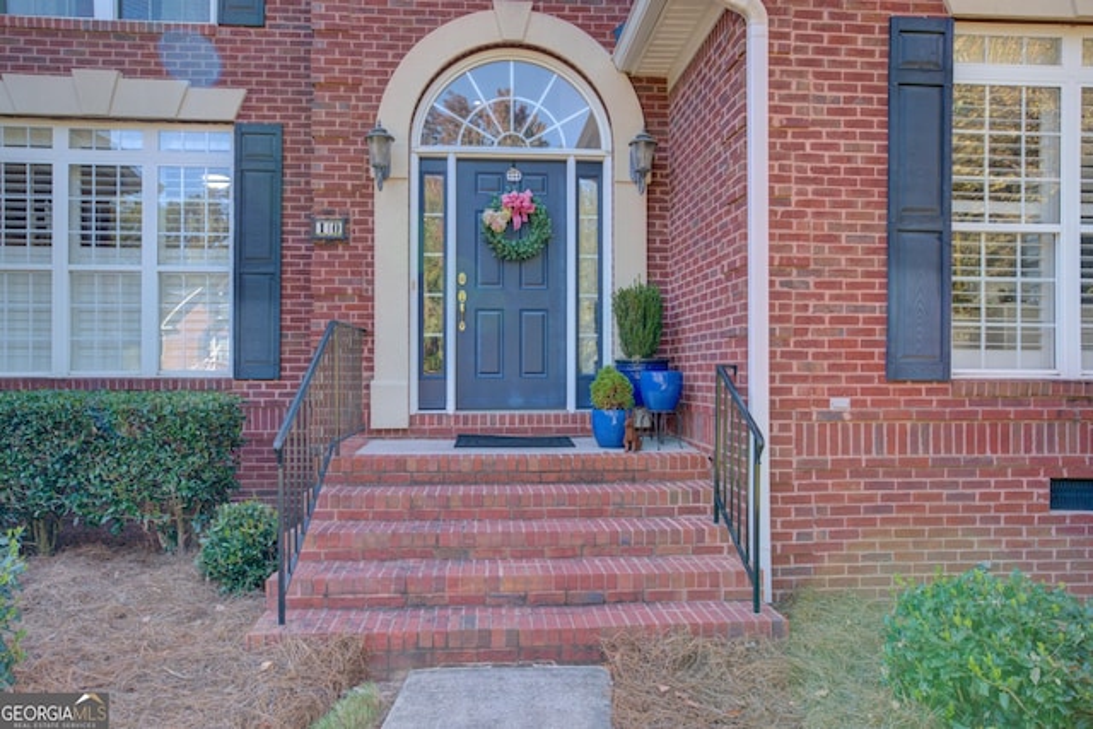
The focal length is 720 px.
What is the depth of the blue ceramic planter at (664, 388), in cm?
485.9
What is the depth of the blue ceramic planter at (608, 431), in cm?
467.6
